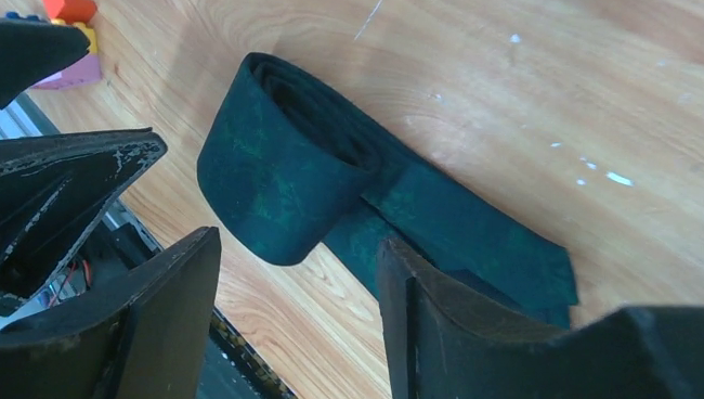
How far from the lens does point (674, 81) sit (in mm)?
177

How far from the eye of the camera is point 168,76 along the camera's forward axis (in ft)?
1.00

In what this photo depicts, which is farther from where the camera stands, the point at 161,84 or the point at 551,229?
the point at 161,84

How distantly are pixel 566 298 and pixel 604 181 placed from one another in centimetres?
4.9

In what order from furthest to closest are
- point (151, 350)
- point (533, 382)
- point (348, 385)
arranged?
point (348, 385), point (151, 350), point (533, 382)

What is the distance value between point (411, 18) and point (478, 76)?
43 millimetres

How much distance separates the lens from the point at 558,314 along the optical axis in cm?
20.1

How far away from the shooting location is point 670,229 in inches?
7.31

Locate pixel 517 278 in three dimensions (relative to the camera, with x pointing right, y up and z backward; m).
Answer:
(0.068, -0.032, -0.199)

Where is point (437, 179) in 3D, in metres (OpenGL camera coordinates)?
(0.039, 0.010, -0.219)

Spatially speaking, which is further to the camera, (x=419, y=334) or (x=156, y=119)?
(x=156, y=119)

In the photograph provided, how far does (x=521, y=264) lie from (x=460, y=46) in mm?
98

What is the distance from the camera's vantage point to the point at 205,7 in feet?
0.92

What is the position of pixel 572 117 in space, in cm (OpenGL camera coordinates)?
(8.9, 3.3, -19.5)

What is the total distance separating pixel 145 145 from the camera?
0.583 ft

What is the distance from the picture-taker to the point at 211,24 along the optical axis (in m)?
0.28

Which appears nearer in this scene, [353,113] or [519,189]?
[519,189]

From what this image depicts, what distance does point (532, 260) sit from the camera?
0.19 metres

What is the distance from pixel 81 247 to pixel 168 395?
1.058 ft

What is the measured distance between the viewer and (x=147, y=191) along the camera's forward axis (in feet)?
1.09

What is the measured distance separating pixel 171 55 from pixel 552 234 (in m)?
0.25

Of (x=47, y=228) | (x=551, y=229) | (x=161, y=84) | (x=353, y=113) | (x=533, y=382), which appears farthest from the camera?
(x=161, y=84)

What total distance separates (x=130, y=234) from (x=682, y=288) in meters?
0.34
